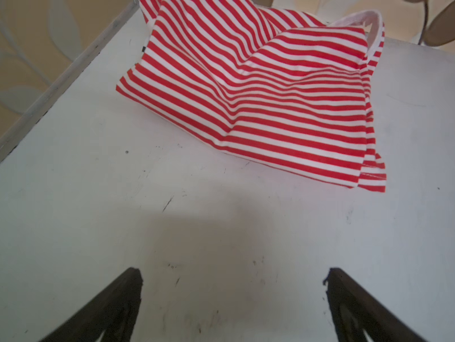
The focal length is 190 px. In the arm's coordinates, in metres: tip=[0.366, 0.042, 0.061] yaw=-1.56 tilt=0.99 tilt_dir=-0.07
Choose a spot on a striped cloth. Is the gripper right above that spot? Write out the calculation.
Striped cloth: at (257, 77)
Spot straight below the gripper: (224, 283)
Error right in the picture: about 0.029 m
Error up in the picture: about 0.174 m
Picture right, in the arm's axes = (cos(yaw), sin(yaw)) = (cos(-1.56), sin(-1.56)) = (0.011, -1.000)
Picture up, in the arm's axes = (-sin(yaw), cos(yaw)) = (1.000, 0.011)
Move = error right * picture right + error up * picture up = 0.029 * (0.011, -1.000) + 0.174 * (1.000, 0.011) = (0.174, -0.027) m
Goal = tip + move = (0.366, 0.042) + (0.174, -0.027) = (0.540, 0.015) m
Length of the move = sqrt(0.174^2 + (-0.027)^2) = 0.176 m
Lined up (within 0.02 m)? 0.176 >= 0.02, so no
